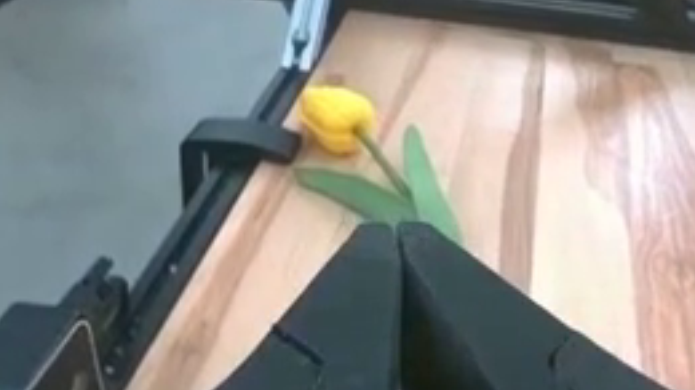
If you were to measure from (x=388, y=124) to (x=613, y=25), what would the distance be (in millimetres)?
206

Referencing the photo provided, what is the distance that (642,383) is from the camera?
0.07 metres

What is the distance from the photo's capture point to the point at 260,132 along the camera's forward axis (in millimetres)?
462

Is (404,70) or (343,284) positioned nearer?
(343,284)

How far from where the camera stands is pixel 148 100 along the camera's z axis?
2.15 meters

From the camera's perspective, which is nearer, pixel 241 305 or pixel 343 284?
pixel 343 284

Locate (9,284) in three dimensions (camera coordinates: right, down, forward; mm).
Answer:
(-616, 161, 1576)

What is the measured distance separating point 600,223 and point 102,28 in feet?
7.57

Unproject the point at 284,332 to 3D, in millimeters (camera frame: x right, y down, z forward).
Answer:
(-5, 12, 76)

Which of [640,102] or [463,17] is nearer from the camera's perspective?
[640,102]

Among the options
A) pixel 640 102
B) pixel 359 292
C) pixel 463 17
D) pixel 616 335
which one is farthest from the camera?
pixel 463 17

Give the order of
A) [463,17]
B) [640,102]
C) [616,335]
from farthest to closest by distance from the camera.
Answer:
[463,17] → [640,102] → [616,335]

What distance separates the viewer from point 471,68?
562 mm

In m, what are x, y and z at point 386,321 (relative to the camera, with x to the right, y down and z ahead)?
(0.003, 0.011, 0.079)

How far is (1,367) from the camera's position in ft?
0.84

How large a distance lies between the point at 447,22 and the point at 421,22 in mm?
19

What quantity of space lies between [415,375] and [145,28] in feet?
8.41

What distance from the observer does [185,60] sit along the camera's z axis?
2.35 m

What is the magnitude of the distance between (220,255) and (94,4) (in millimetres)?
2471

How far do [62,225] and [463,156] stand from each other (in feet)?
4.62

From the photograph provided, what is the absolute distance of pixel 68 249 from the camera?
1663 mm

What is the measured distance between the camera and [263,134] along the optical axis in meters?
0.46

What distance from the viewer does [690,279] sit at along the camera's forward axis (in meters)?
0.39
